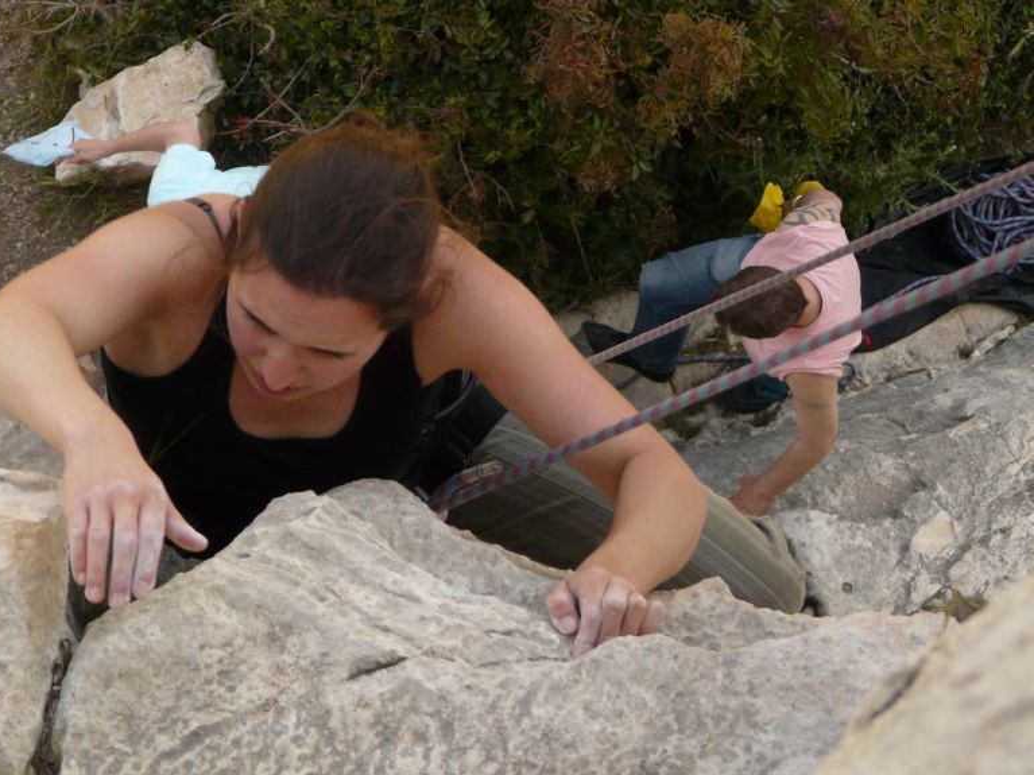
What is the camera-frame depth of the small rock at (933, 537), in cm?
356.1
